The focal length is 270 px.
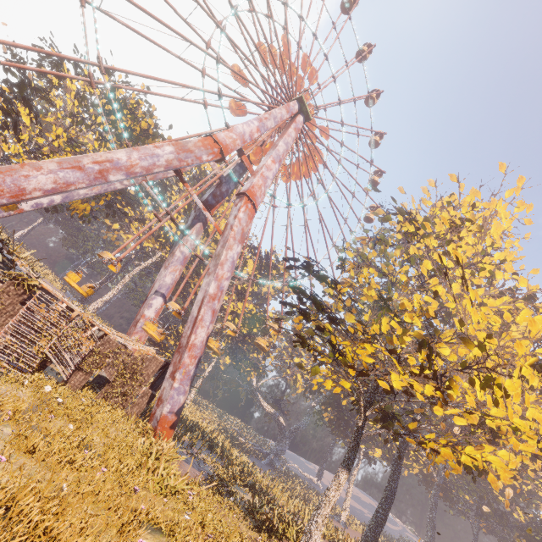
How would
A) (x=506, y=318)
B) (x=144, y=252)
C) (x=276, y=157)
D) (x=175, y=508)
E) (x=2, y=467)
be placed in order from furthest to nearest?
(x=144, y=252), (x=276, y=157), (x=175, y=508), (x=506, y=318), (x=2, y=467)

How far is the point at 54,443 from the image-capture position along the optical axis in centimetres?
800

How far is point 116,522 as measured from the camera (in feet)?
22.8

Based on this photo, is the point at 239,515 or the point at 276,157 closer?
the point at 239,515

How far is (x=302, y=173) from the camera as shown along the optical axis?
1086 inches

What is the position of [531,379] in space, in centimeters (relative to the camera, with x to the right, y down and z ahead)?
(667, 279, 694)

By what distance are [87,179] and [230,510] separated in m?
17.1

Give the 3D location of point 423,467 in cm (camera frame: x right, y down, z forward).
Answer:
(2337, 2998, 4144)

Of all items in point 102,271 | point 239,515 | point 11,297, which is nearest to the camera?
point 11,297

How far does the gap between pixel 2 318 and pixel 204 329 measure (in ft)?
30.1

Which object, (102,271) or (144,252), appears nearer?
(144,252)

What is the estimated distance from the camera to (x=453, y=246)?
14156 mm

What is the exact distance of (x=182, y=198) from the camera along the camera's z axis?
20578mm

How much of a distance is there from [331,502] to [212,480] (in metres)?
8.57

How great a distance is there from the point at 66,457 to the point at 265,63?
2797 cm

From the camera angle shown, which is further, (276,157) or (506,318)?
(276,157)

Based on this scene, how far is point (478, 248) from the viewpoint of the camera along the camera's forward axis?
13.7 m

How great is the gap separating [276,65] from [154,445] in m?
29.1

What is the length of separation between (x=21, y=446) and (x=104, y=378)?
12.5m

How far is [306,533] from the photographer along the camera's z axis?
10.7m

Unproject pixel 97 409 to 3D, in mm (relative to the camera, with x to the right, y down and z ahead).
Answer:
(-8508, 6802, 13312)

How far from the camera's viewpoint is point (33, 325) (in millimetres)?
12000

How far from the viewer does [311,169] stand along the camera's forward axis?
93.6 feet
